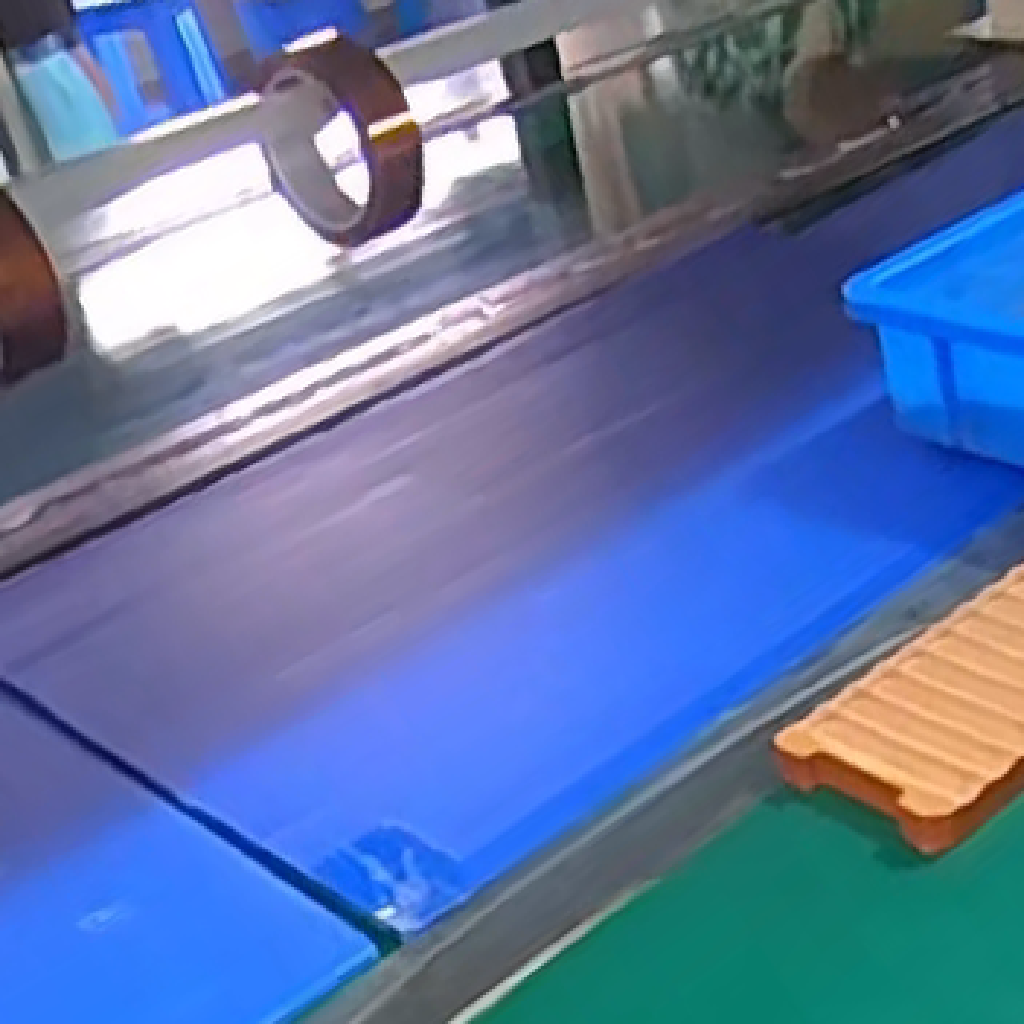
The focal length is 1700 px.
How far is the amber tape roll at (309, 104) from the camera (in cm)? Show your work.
Endpoints: (338, 31), (338, 246)
True size ≈ 10.9 cm
Apparent size = 246 - 31 = 215 px
Distance from the camera = focal length * true size / apparent size = 1700 * 10.9 / 215 = 86.2 cm
